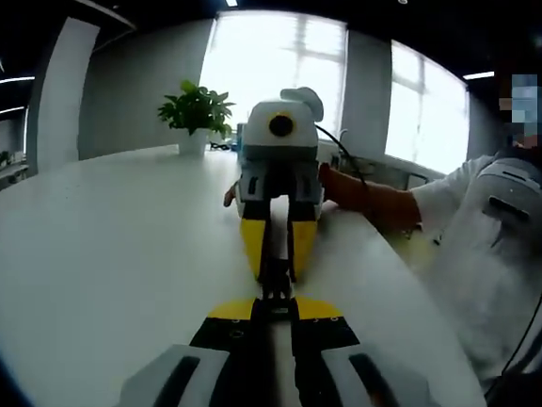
**Question:** The spot at pixel (185, 235) is how far from the camera?
A) 8 inches
B) 13 inches
C) 5 inches
D) 3 inches
**Answer:** A

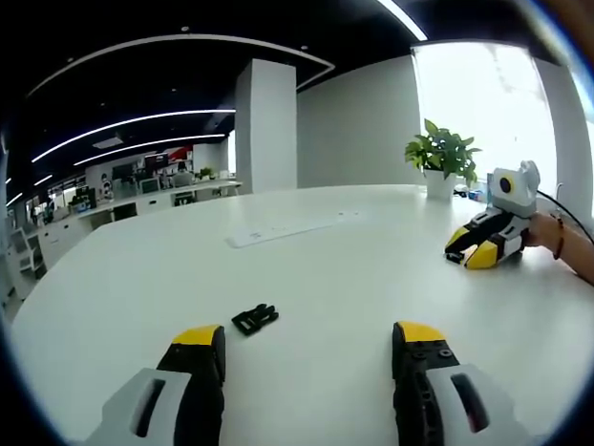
**Question:** The spot at pixel (184, 128) is how far from the camera?
A) 175 inches
B) 360 inches
**Answer:** A

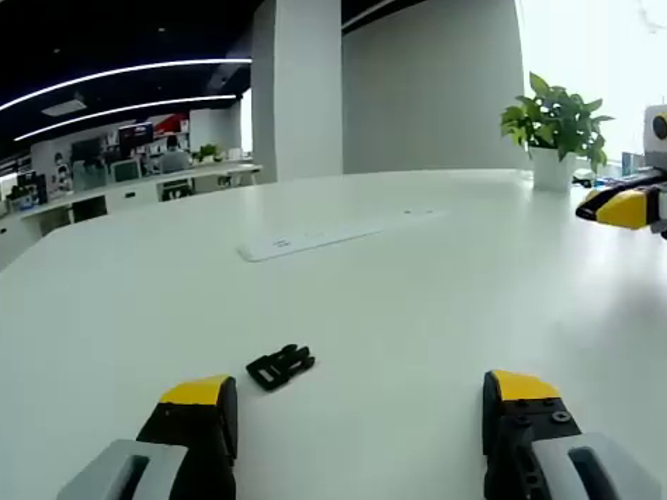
**Question:** The spot at pixel (476, 159) is how far from the camera?
A) 50 inches
B) 88 inches
**Answer:** B

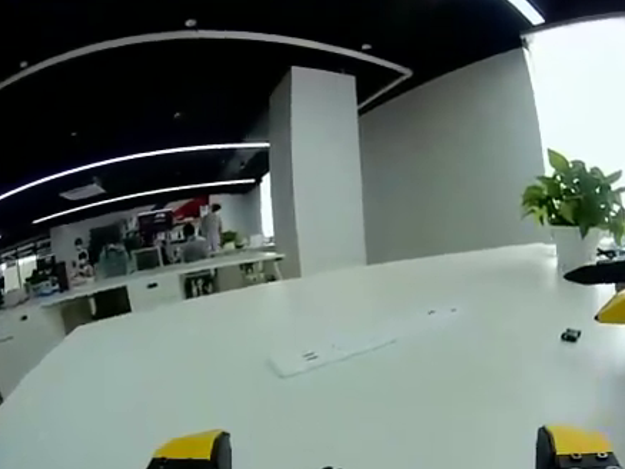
**Question:** The spot at pixel (569, 441) is how far from the camera, in inches?
**Answer:** 2 inches

